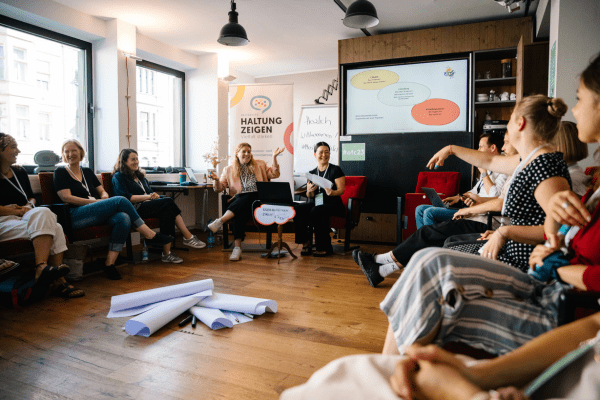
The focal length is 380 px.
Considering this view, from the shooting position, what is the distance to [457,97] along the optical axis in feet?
16.2

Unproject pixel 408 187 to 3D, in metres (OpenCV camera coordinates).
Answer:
(1.45, -0.17, 5.12)

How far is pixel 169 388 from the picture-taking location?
1.55 meters

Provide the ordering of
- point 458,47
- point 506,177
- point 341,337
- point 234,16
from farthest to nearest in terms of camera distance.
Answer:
point 458,47, point 234,16, point 506,177, point 341,337

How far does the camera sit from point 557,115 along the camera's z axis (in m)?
1.36

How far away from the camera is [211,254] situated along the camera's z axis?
437cm

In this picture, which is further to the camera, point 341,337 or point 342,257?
point 342,257

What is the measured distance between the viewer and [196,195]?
20.1ft

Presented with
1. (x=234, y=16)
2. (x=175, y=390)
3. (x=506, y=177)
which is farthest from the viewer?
(x=234, y=16)

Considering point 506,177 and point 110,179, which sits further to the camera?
point 110,179

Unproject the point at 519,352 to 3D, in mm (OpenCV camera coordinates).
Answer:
(457, 317, 795)

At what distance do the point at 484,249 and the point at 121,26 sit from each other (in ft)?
16.9

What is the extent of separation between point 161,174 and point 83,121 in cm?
119

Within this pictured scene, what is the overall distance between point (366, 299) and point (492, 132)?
3358 millimetres

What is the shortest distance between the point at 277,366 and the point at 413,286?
982 millimetres

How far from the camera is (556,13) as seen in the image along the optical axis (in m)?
3.29

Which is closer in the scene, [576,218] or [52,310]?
[576,218]

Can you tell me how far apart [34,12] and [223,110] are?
9.50ft

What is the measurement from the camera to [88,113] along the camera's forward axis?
495 cm

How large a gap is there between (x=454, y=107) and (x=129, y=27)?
172 inches

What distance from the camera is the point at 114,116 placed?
16.0ft

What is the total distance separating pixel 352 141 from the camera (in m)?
5.39

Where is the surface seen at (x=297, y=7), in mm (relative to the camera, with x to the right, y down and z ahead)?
(-30, -2281, 4527)
